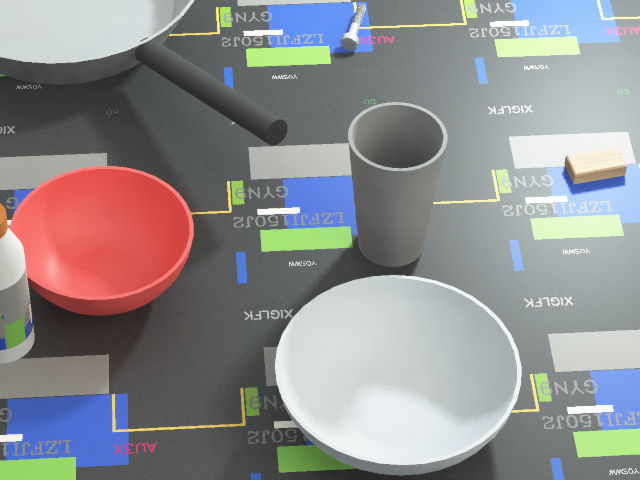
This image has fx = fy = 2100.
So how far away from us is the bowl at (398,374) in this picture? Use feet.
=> 5.0 ft
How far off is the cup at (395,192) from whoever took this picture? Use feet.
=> 5.0 ft
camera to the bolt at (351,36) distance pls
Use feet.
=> 5.8 ft
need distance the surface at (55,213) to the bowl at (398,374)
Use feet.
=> 1.0 ft
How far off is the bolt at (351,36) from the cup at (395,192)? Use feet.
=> 0.9 ft
